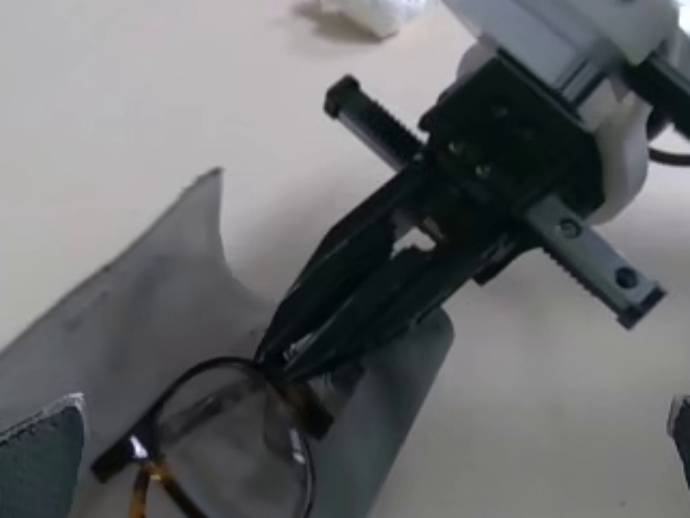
The camera sees pixel (252, 467) at a depth of 24.0 cm.
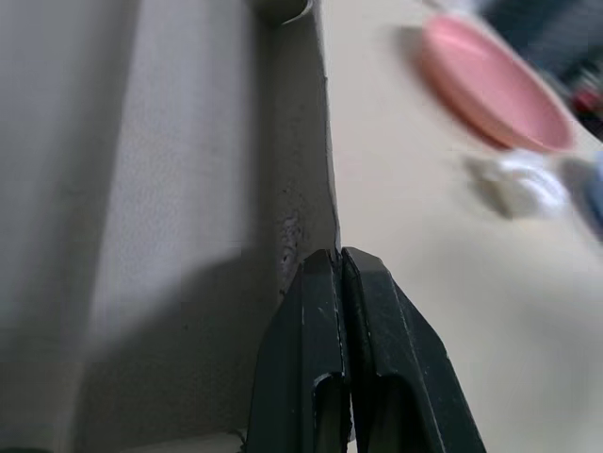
The camera sees pixel (585, 250) at a depth of 31.2 cm.
